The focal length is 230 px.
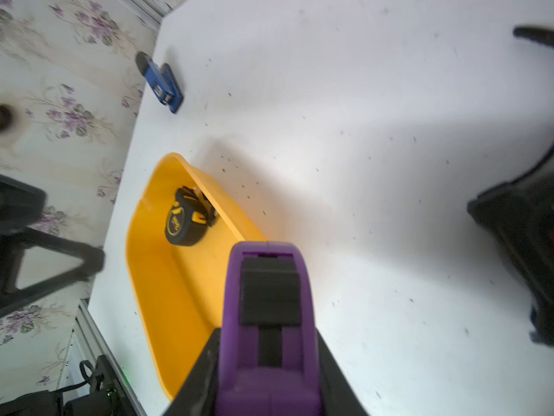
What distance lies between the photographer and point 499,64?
0.561ft

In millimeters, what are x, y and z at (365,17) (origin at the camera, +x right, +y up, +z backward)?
(87, 176, -237)

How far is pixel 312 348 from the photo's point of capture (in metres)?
0.068

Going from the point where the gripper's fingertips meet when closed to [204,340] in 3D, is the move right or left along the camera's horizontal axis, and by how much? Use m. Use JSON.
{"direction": "left", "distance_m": 0.076}

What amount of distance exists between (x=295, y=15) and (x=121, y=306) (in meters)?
0.535

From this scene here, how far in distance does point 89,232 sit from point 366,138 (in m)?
0.665

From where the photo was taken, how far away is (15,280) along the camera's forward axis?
0.153 meters

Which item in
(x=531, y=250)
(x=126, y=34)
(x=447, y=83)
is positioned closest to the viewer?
(x=531, y=250)

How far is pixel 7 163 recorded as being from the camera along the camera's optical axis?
42.8 centimetres

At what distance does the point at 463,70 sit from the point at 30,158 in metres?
0.715

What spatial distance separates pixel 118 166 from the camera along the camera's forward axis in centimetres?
58.9

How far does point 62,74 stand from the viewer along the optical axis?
1.573 feet

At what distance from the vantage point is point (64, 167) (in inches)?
19.70

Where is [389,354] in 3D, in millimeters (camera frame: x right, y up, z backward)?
(80, -99, -176)

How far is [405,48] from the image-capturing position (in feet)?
0.688

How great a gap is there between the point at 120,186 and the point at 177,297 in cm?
38.6

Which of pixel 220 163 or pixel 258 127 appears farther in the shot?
pixel 220 163

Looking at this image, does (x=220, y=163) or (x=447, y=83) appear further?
(x=220, y=163)

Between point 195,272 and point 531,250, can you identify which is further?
point 195,272

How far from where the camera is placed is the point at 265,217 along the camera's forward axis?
0.264 meters

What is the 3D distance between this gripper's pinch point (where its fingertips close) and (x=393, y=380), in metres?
0.133

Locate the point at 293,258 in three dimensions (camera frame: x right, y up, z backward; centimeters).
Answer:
(0.5, -1.7, -8.4)

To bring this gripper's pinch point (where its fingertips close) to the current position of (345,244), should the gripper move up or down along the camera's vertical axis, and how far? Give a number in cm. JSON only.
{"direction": "up", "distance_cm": 2.1}

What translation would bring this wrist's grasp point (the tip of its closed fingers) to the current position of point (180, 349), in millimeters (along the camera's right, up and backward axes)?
(-97, -91, -147)

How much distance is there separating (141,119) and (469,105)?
604mm

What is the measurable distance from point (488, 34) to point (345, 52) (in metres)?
0.109

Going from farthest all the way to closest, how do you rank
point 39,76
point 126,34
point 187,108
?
point 126,34, point 39,76, point 187,108
